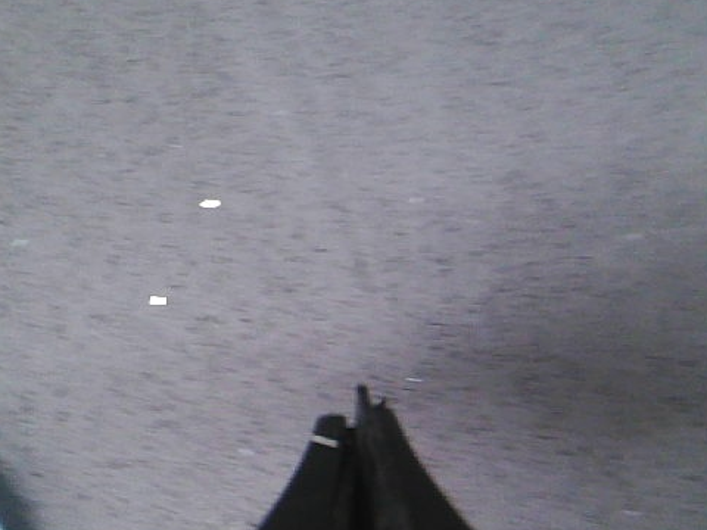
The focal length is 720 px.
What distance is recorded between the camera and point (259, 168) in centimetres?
37.7

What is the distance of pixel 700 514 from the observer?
1.014 ft

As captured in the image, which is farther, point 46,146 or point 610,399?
point 46,146

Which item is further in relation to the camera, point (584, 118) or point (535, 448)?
point (584, 118)

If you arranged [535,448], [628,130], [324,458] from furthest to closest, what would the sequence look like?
[628,130] → [535,448] → [324,458]

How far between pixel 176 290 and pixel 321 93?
0.423ft

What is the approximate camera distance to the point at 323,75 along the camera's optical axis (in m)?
0.390

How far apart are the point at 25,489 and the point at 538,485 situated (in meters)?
0.236

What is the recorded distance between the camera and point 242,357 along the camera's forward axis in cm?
34.9

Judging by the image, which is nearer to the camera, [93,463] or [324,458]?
[324,458]

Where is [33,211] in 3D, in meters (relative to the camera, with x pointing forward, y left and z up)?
(0.383, 0.169, 0.028)

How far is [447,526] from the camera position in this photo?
0.080 meters

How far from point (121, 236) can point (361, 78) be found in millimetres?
150

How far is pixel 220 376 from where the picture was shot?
0.347 m

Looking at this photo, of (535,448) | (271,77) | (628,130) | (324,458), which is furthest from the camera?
(271,77)

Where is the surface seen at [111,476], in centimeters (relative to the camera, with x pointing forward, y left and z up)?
(33.9, 11.3, -9.9)

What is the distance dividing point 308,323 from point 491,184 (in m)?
0.114

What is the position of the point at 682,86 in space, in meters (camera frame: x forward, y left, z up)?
(0.367, -0.164, 0.089)

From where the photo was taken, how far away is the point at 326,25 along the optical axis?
1.307 ft

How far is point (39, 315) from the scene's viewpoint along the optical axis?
36.5 cm

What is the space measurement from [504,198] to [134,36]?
0.737 ft

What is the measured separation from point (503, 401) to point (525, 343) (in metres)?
0.029

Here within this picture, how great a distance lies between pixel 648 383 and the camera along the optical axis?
1.072 feet
